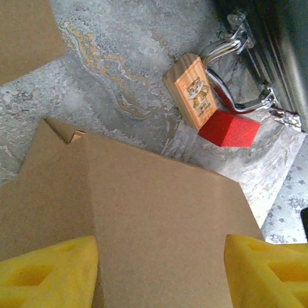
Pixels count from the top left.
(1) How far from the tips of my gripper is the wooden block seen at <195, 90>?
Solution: The wooden block seen at <195, 90> is located 13.8 cm from the end effector's fingertips.
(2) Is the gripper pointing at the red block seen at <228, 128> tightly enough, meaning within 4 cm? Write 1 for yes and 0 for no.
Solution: 0
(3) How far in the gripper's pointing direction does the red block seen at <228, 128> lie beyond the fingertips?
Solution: Only counting the approach direction, the red block seen at <228, 128> is forward of the fingertip plane by 14.8 cm.
